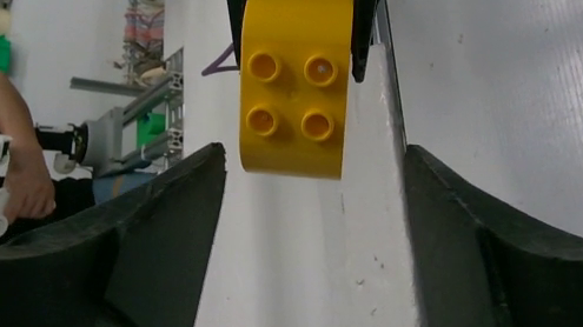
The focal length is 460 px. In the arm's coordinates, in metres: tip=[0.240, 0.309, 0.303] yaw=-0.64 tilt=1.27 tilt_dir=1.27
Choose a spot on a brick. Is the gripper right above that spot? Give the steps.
Brick: at (293, 80)
Going straight down, the gripper lands at: (313, 153)
Gap right in the picture ≈ 0.013 m, after correcting for the viewing angle (in raw pixels, the point is left of the landing spot)
Gap up in the picture ≈ 0.018 m
Picture right, in the arm's axes = (cos(yaw), sin(yaw)) = (cos(-0.64), sin(-0.64)) = (0.802, -0.597)
Picture up, in the arm's axes = (-sin(yaw), cos(yaw)) = (0.597, 0.802)
Move = gap right · picture right + gap up · picture up = 0.013 · (0.802, -0.597) + 0.018 · (0.597, 0.802) = (0.021, 0.007) m
Target = tip + move = (0.240, 0.309) + (0.021, 0.007) = (0.261, 0.316) m
Length of the move = √(0.021² + 0.007²) = 0.022 m
Lined up (within 0.02 m)? 0.022 ≥ 0.02, so no
